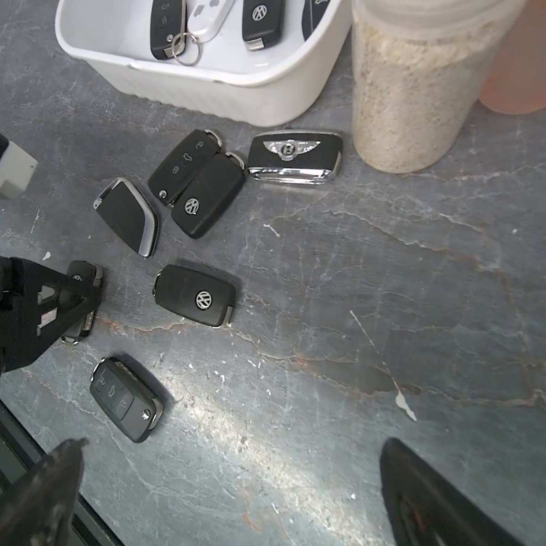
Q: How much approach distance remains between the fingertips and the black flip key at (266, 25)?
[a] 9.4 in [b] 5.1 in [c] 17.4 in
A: a
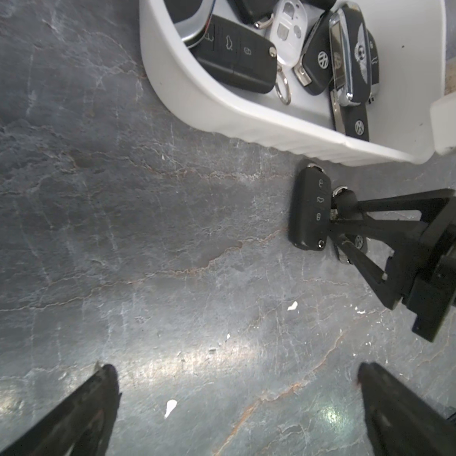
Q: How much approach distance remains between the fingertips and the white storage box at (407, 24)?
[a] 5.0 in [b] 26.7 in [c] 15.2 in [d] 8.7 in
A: d
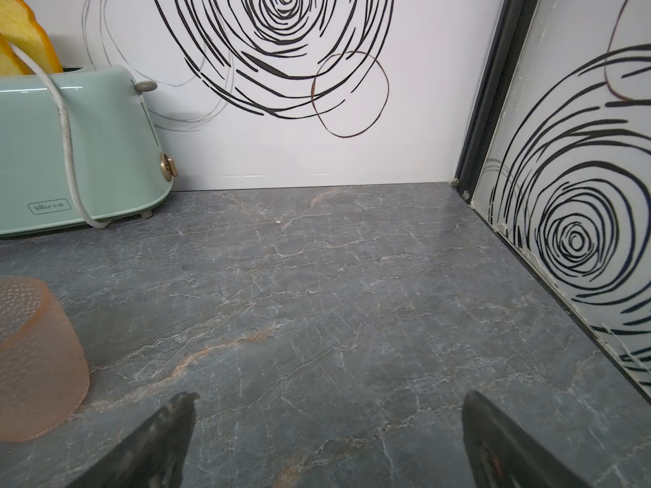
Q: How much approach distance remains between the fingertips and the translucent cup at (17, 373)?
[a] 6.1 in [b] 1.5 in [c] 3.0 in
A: b
